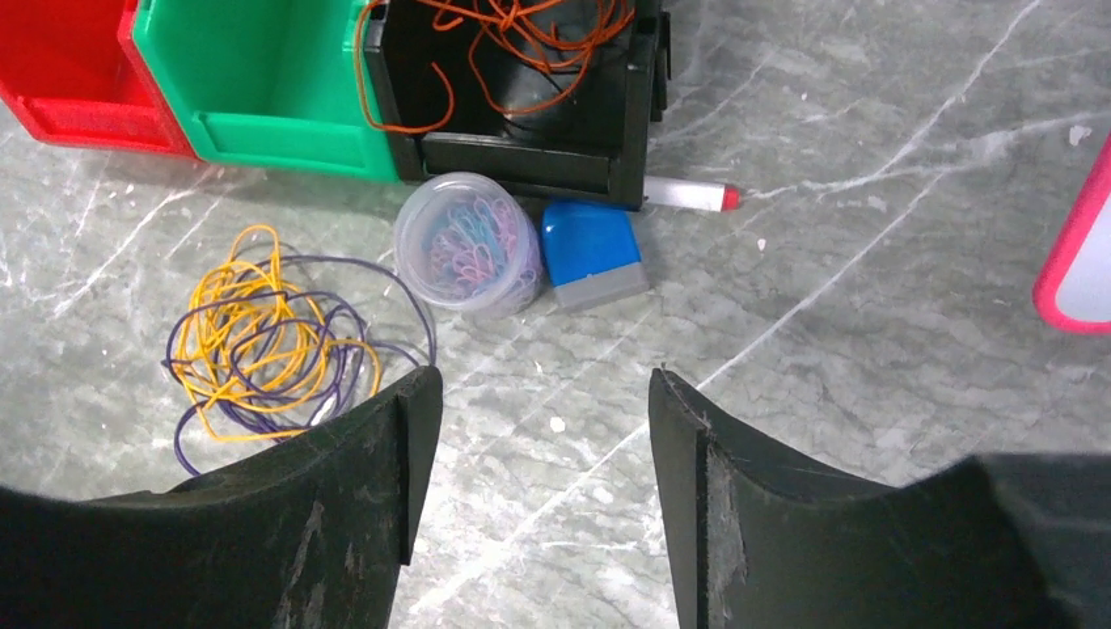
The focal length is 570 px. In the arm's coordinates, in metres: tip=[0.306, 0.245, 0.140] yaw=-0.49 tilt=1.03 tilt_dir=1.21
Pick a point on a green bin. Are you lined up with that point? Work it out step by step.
Green bin: at (248, 59)
Where the gripper would land if lowered vertically: (611, 388)
Gap right in the picture ≈ -0.199 m
Gap up in the picture ≈ 0.183 m
Picture right, in the arm's axes = (cos(yaw), sin(yaw)) = (cos(-0.49), sin(-0.49)) = (0.882, -0.471)
Picture up, in the arm's axes = (-sin(yaw), cos(yaw)) = (0.471, 0.882)
Move = gap right × picture right + gap up × picture up = -0.199 × (0.882, -0.471) + 0.183 × (0.471, 0.882) = (-0.089, 0.255) m
New position = tip + move = (0.306, 0.245) + (-0.089, 0.255) = (0.217, 0.500) m
Length of the move = √((-0.089)² + 0.255²) = 0.270 m
Lined up (within 0.02 m)? 0.270 ≥ 0.02, so no
